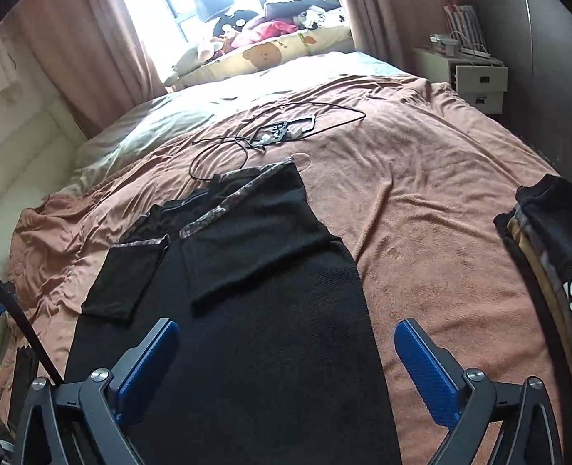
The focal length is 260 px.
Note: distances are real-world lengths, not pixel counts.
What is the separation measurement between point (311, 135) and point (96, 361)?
671 mm

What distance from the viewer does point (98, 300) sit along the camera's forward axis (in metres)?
0.472

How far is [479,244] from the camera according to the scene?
0.290m

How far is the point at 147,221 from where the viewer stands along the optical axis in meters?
0.596

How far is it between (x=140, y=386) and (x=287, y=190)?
441 mm

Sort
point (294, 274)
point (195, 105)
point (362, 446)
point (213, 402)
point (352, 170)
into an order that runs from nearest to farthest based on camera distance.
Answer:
1. point (362, 446)
2. point (213, 402)
3. point (294, 274)
4. point (352, 170)
5. point (195, 105)

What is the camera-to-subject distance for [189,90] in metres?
1.161

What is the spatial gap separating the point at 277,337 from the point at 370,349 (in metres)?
0.115

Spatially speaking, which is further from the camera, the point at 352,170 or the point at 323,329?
the point at 352,170

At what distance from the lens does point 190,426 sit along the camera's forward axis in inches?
9.62

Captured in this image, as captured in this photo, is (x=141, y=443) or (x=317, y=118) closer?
(x=141, y=443)

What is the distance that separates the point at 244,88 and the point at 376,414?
4.399 ft

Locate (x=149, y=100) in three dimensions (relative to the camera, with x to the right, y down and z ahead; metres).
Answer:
(-0.815, -0.800, 1.261)

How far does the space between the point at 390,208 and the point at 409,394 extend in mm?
275

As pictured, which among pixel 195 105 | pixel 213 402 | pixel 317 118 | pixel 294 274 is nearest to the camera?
pixel 213 402

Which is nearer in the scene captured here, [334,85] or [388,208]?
[388,208]

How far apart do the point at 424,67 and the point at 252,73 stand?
3.249 ft

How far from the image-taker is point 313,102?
2.340 ft

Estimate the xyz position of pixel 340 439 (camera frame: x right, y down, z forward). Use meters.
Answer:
(0.055, 0.205, 0.195)

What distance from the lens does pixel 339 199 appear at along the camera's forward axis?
44.0cm

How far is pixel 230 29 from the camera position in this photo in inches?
58.79

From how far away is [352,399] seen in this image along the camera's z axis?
222mm

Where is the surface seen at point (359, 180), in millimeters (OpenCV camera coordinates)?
(132, -95, 453)
